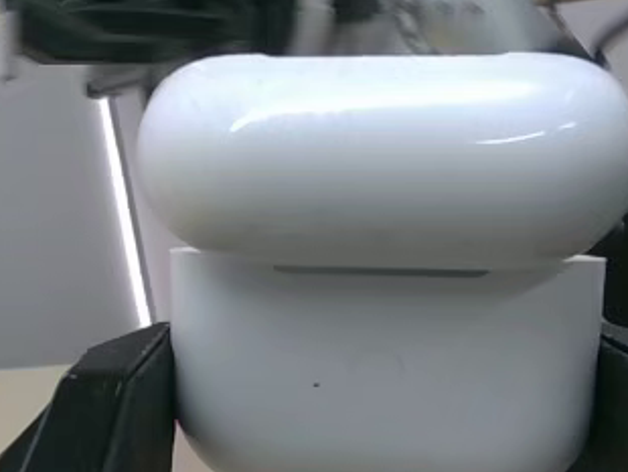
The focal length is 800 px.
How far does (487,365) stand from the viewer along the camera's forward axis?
0.282ft

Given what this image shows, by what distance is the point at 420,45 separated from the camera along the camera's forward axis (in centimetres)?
34.0

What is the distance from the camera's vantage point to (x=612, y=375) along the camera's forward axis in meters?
0.086

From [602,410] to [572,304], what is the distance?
0.043 ft

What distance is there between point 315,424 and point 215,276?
20 millimetres

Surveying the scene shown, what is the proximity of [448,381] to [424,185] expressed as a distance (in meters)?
0.023

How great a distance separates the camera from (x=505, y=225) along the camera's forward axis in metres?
0.077

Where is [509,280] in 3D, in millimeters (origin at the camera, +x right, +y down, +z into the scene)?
(21, 5, 86)

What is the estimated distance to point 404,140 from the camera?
0.251 ft

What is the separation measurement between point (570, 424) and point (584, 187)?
0.088 ft

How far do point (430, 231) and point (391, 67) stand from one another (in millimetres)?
17

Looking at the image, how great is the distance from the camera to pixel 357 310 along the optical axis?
3.45 inches

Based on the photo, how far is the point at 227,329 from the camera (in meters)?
0.089

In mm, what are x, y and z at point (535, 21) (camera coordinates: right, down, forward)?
(93, -90, 346)

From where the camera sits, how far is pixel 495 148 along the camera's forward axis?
76 millimetres

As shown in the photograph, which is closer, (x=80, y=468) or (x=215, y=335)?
(x=80, y=468)

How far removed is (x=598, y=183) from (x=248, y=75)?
36 mm

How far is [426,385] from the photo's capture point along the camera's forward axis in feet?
0.285

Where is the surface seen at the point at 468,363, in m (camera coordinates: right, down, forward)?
(0.017, 0.014, 0.086)
